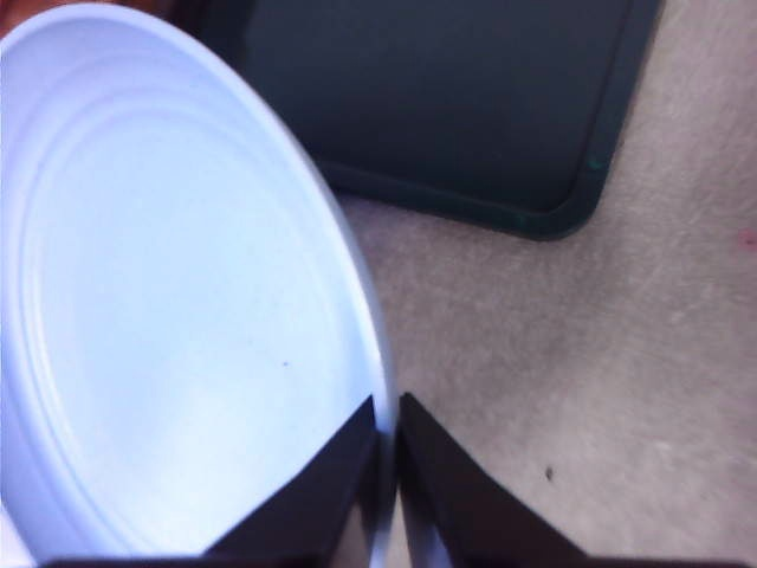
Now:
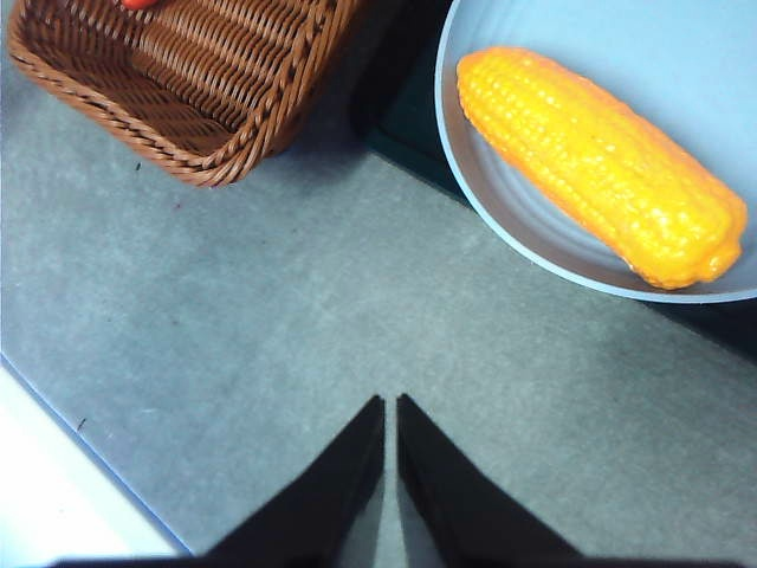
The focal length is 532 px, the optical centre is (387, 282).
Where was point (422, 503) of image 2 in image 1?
on the gripper
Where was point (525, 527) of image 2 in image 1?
on the gripper
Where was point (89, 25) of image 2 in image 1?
out of view
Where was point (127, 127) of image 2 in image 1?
out of view
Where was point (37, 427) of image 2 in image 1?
out of view
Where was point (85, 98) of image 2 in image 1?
out of view
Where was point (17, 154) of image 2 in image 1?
out of view
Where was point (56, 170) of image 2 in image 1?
out of view
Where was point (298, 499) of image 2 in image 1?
on the gripper
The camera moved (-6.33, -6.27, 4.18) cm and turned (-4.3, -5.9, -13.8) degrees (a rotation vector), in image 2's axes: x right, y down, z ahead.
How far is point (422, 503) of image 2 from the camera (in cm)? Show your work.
In image 1: it moves with the camera, so can't triangulate
Estimated depth: about 8.1 cm
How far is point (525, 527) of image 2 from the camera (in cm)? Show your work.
In image 1: it moves with the camera, so can't triangulate
Estimated depth: about 7.1 cm
